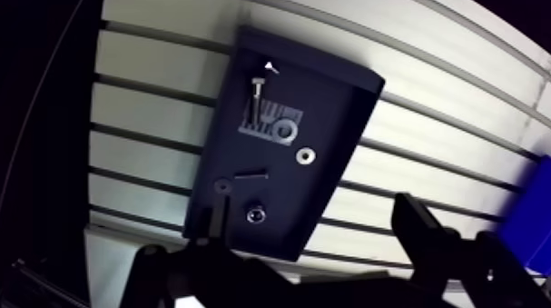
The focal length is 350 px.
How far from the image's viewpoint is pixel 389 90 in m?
0.31

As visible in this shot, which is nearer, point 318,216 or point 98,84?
point 98,84

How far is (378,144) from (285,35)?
0.477 ft

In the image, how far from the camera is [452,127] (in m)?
0.34

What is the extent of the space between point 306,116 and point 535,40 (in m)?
0.28

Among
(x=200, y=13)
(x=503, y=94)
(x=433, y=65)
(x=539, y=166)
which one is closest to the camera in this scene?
(x=200, y=13)

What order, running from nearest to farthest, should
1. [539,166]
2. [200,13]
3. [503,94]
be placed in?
1. [200,13]
2. [503,94]
3. [539,166]

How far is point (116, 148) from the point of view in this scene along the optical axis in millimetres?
316

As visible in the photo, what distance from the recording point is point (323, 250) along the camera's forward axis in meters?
0.40

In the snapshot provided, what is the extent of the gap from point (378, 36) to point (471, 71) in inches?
4.27

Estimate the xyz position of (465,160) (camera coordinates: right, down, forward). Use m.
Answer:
(0.217, 0.006, 0.355)

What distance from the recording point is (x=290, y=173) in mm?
336

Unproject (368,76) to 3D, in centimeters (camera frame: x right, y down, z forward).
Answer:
(7.7, -6.3, 27.5)

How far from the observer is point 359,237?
39.2 cm

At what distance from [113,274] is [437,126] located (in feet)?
1.34

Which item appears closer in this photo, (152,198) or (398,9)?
(398,9)

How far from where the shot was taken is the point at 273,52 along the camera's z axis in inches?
10.23

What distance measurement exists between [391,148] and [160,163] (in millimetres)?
234

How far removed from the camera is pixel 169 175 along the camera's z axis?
1.097ft

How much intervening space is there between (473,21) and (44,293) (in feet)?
7.43

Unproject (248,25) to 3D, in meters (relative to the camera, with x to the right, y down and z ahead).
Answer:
(-0.021, -0.106, 0.275)

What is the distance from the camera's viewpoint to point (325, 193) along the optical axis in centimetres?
33.3
